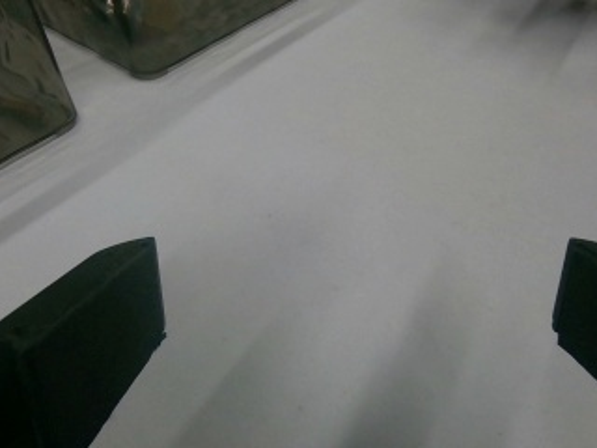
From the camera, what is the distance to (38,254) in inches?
5.64

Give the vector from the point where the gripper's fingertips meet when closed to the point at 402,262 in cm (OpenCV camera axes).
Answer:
(2.4, 0.7, 4.1)

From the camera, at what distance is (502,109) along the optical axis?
0.223 metres

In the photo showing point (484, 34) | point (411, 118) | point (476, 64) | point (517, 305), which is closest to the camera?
point (517, 305)

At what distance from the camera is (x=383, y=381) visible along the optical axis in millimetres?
126

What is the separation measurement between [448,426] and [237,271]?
3.32 inches

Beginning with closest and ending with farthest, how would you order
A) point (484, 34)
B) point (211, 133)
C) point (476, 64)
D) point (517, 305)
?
point (517, 305)
point (211, 133)
point (476, 64)
point (484, 34)

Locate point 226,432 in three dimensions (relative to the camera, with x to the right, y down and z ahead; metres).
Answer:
(-0.020, 0.058, 0.114)

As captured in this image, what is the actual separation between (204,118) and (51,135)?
64 mm

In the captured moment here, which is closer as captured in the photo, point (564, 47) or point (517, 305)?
point (517, 305)

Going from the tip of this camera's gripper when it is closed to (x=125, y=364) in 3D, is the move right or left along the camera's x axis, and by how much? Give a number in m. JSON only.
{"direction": "left", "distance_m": 0.047}

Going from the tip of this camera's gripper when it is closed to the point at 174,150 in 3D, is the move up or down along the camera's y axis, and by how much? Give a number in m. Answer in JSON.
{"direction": "up", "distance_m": 0.040}

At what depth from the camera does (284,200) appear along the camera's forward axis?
0.168m

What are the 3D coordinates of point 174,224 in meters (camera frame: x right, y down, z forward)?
(-0.047, 0.000, 0.156)

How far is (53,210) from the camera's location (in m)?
0.155

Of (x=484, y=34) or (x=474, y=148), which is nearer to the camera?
(x=474, y=148)

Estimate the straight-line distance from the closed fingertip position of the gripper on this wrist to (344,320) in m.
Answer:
0.035

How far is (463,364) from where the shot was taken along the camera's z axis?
0.131 m

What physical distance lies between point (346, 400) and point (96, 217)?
0.111m

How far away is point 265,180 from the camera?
0.570 ft

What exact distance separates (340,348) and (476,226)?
82mm

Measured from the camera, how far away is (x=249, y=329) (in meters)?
0.133

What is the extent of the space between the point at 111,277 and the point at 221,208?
9.3 centimetres

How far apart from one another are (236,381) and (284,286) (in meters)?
0.036

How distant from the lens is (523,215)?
0.175 metres

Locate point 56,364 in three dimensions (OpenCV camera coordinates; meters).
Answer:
(-0.034, 0.020, 0.059)

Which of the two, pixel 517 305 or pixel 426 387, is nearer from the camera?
pixel 426 387
